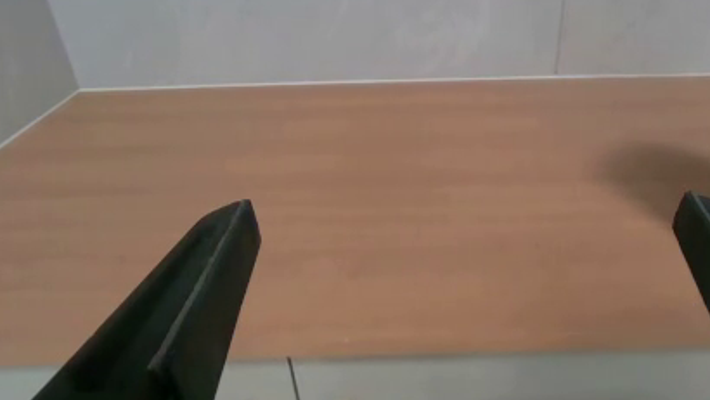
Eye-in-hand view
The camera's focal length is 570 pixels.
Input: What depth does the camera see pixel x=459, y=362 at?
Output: Approximately 431 millimetres
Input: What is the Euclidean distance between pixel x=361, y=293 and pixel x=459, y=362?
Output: Approximately 98 millimetres
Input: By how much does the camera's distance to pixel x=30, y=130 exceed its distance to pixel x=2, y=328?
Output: Approximately 354 millimetres
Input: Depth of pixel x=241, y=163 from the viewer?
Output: Approximately 695 millimetres
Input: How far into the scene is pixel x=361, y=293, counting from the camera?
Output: Approximately 466 millimetres
